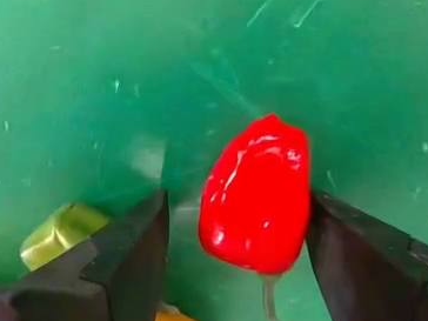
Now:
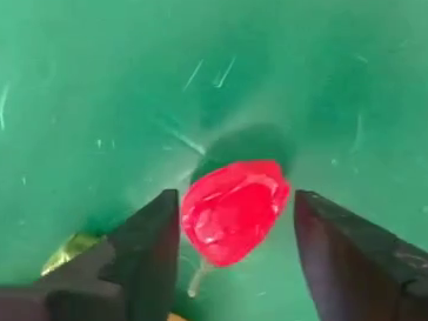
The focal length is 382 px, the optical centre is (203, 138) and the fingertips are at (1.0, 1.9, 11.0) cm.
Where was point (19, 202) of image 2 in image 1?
out of view
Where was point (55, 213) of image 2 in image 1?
[45, 174]
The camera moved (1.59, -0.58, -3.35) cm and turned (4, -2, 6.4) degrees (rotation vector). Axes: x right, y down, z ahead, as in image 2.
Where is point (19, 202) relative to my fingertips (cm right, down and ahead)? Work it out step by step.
In image 1: out of view, so can't triangulate
Depth by eye ≈ 14.7 cm
Right of the camera = (x - centre x) × depth / focal length = (19 - 203) × 14.7 / 382 = -7.1 cm
Down from the camera = (y - centre y) × depth / focal length = (202 - 138) × 14.7 / 382 = 2.5 cm
Offset = (right, down, depth) - fingertips = (-7.1, 2.5, 14.7) - (1.0, 1.9, 11.0) = (-8.1, 0.6, 3.7) cm
Would closing now pinch that exact spot? no
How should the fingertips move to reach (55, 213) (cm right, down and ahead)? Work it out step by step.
In image 1: (45, 174)
Lens distortion: small
Without the rotation = (45, 174) rotated by (-4, 2, -6.4) degrees = (65, 217)
Parallax in x = 65 - 55 = 10 px
Pixels from centre = 65 - 203 = -138 px
Depth = (focal length × move right - pixels from centre × move ahead) / parallax = (382 × 1.59 - (-138) × (-3.35)) / 10 = (607.38 - 462.3) / 10 = 145.08 / 10 = 14.5 cm
Right of the camera = (x - centre x) × depth / focal length = (55 - 203) × 14.5 / 382 = -5.6 cm
Down from the camera = (y - centre y) × depth / focal length = (213 - 138) × 14.5 / 382 = 2.8 cm
Offset = (right, down, depth) - fingertips = (-5.6, 2.8, 14.5) - (1.0, 1.9, 11.0) = (-6.6, 0.9, 3.5) cm
Would closing now pinch that exact spot? no
